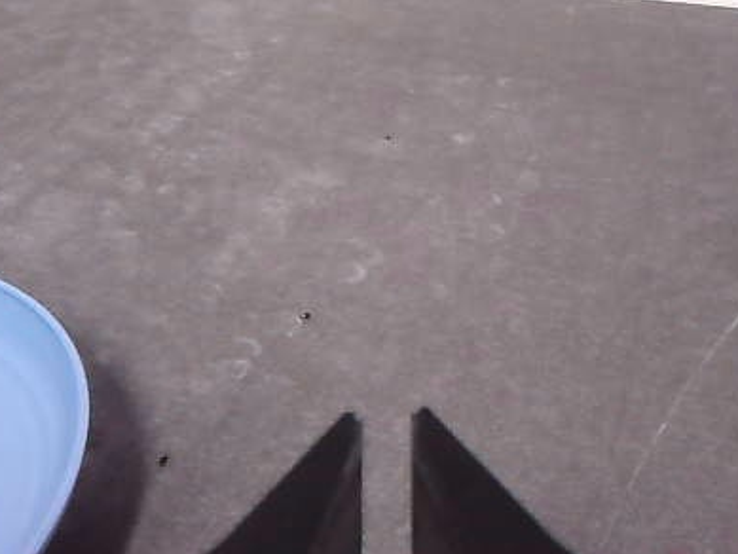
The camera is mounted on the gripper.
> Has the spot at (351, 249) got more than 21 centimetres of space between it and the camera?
yes
